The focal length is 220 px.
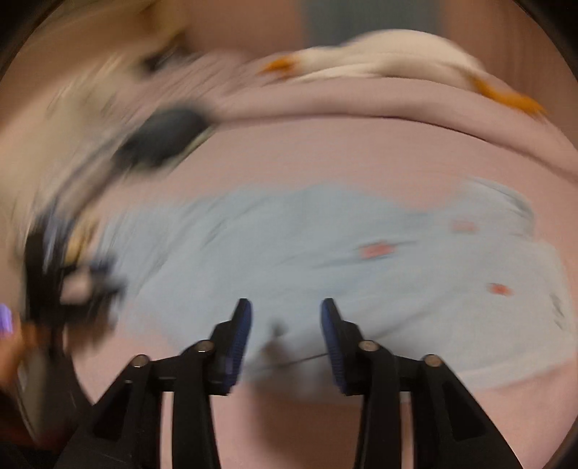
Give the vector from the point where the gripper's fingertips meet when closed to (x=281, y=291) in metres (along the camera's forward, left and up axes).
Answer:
(0.065, 0.007, -0.002)

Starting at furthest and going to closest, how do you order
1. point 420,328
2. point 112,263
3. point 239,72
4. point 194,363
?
1. point 239,72
2. point 112,263
3. point 420,328
4. point 194,363

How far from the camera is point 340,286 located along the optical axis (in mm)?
186

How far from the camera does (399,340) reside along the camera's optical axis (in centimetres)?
14.4

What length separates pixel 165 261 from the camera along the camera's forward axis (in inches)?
9.78

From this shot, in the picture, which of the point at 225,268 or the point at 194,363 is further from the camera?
the point at 225,268

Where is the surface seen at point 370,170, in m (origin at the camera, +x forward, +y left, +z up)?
(0.282, -0.114, 0.106)

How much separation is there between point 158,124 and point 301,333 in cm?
56.1

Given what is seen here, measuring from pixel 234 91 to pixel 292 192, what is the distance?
49.1 centimetres

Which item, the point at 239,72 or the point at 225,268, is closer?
the point at 225,268

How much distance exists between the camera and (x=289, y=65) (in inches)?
21.44

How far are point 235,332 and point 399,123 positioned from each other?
18.77 inches

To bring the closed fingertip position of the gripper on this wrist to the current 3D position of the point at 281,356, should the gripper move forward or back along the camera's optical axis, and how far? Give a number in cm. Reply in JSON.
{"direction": "forward", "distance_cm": 2.8}

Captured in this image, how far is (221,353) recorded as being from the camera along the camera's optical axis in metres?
0.074

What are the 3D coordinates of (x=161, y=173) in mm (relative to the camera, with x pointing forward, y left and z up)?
(437, 292, 171)

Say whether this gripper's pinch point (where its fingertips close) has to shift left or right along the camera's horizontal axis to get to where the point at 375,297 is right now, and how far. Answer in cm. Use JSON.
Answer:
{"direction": "right", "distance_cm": 7.1}

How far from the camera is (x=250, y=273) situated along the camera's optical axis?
0.698 ft

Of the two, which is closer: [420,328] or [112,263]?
[420,328]

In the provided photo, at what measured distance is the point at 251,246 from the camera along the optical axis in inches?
9.25

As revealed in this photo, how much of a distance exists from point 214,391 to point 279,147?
0.388 metres

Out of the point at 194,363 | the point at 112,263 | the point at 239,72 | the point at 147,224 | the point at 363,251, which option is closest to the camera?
the point at 194,363

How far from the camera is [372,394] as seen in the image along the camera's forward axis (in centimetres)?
5.2

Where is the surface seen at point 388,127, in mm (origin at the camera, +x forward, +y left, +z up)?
(363, -197, 236)

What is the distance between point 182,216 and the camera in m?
0.301

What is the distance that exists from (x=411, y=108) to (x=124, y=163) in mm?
738

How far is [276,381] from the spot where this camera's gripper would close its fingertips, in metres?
0.066

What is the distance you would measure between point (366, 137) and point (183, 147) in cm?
42.6
